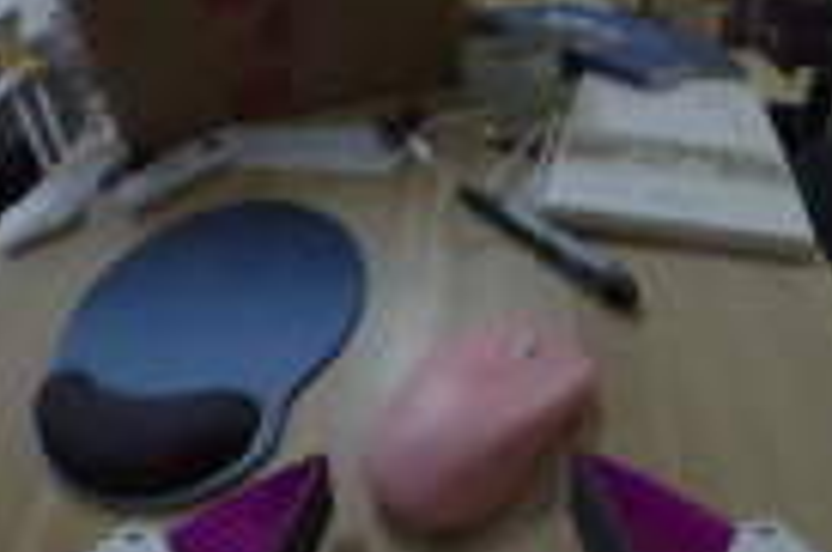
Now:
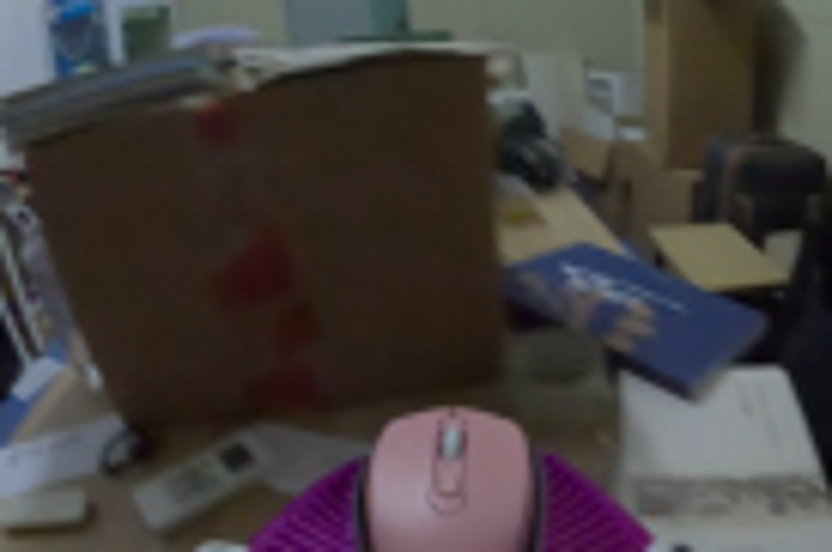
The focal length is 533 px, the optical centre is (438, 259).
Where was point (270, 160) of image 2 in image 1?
out of view
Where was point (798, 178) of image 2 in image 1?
[825, 18]
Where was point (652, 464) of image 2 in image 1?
[595, 124]
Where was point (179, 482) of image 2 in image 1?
[159, 169]
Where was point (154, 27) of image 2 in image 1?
out of view
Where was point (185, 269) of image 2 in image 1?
out of view
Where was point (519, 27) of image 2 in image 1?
out of view
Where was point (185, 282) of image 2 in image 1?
out of view
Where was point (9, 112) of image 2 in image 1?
out of view
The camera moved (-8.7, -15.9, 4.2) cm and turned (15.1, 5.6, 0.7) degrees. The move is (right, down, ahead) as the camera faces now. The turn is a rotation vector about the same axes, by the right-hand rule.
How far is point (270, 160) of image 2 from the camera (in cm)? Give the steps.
Same point in image 1: out of view, so can't triangulate
Depth ≈ 39.7 cm
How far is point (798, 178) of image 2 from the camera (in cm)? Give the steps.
Same point in image 1: (825, 18)
Lens distortion: too large to triangulate
Depth ≈ 141.8 cm
